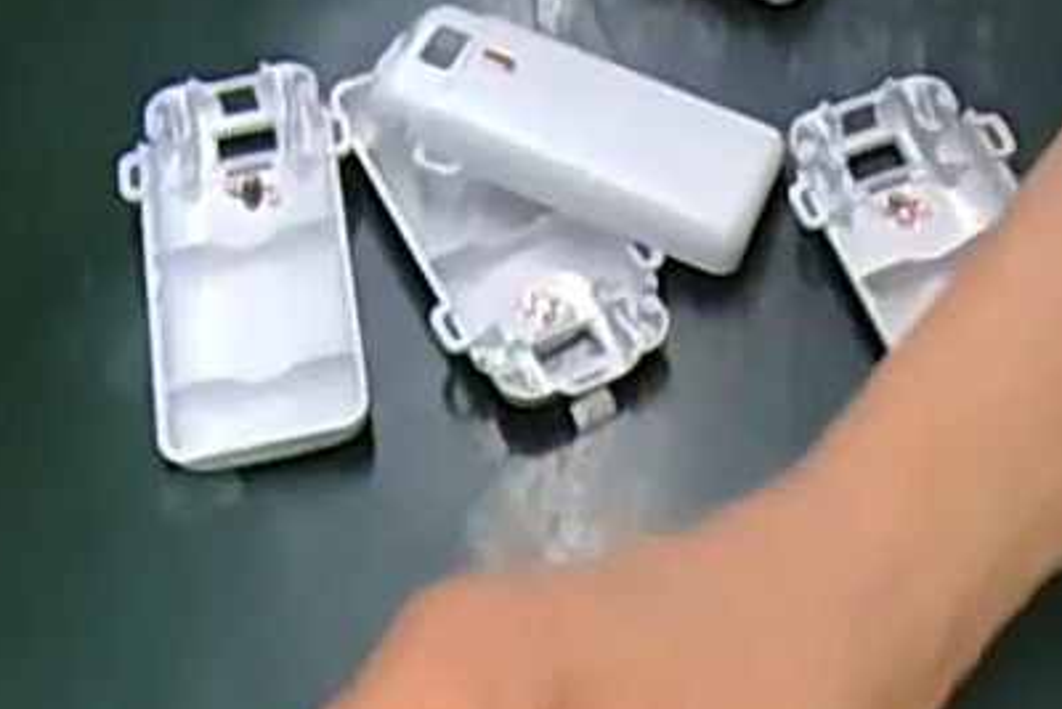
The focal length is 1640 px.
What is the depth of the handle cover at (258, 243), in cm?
36.8
